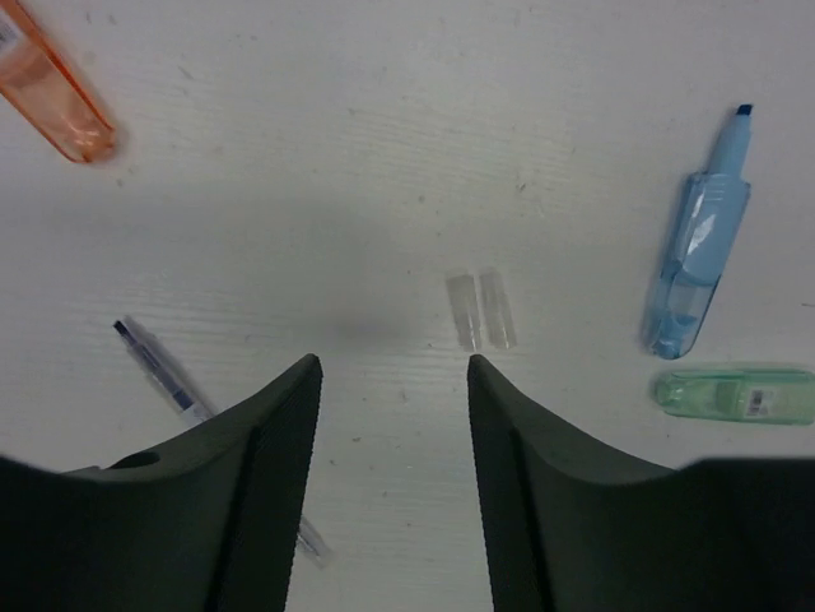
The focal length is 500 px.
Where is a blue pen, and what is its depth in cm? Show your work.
Position in the image: (717, 194)
Endpoints: (662, 357), (746, 104)
Span in pixels = sqrt((746 - 662)^2 + (357 - 104)^2) = 267 px
Physical span ≈ 11.4 cm
Distance = focal length * physical span / span in pixels = 500 * 11.4 / 267 = 21.3 cm
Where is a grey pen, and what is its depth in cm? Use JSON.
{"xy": [162, 370], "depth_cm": 20.8}
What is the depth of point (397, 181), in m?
0.205
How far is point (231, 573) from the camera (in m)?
0.076
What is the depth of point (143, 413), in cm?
21.3
